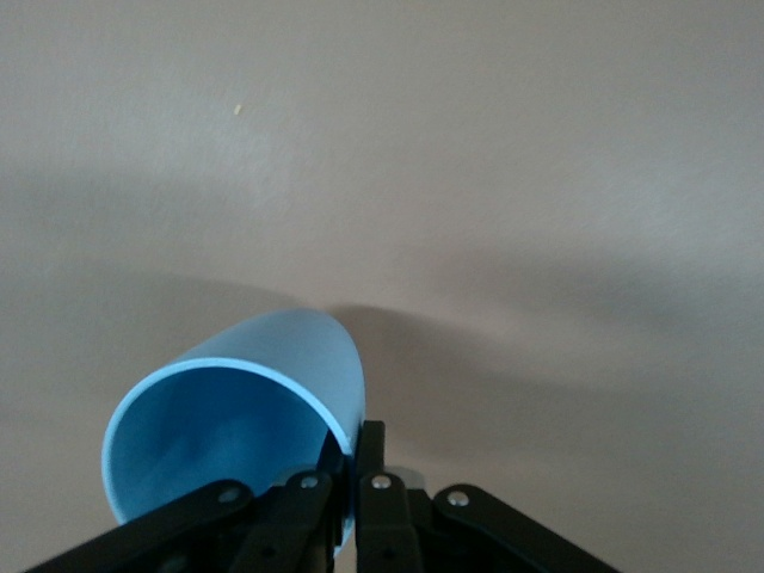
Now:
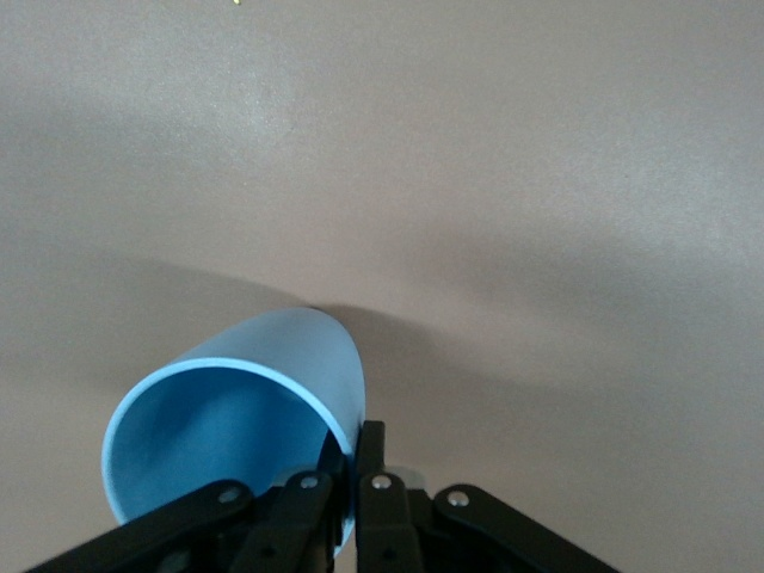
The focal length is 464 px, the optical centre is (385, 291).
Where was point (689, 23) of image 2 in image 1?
[623, 93]
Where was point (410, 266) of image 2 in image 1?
[400, 319]
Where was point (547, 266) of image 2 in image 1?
[524, 311]
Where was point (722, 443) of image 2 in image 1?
[713, 465]
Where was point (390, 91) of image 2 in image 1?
[371, 171]
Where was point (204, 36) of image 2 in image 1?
[212, 140]
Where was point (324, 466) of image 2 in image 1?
on the gripper
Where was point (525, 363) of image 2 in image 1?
[514, 400]
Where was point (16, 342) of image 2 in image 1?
[66, 407]
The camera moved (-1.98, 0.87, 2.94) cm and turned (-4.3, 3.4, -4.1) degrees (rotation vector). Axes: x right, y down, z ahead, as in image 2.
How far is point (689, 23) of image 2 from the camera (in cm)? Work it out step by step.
In image 1: (623, 93)
Lens distortion: small
With the camera's turn undone = (623, 93) rotated by (4.3, -3.4, 4.1) degrees = (611, 74)
Shift in x = 611 - 689 = -78 px
Pixels from centre = 611 - 385 = 226 px
Depth = (focal length * move right - pixels from centre * move ahead) / shift = (464 * (-1.98) - 226 * 2.94) / (-78) = (-918.72 - 664.44) / (-78) = -1583.16 / (-78) = 20.3 cm
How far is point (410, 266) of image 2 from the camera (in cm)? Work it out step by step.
In image 1: (400, 319)
Lens distortion: small
With the camera's turn undone = (400, 319) rotated by (4.3, -3.4, 4.1) degrees = (372, 284)
Shift in x = 372 - 410 = -38 px
Pixels from centre = 372 - 385 = -13 px
Depth = (focal length * move right - pixels from centre * move ahead) / shift = (464 * (-1.98) - (-13) * 2.94) / (-38) = (-918.72 - (-38.22)) / (-38) = -880.5 / (-38) = 23.2 cm
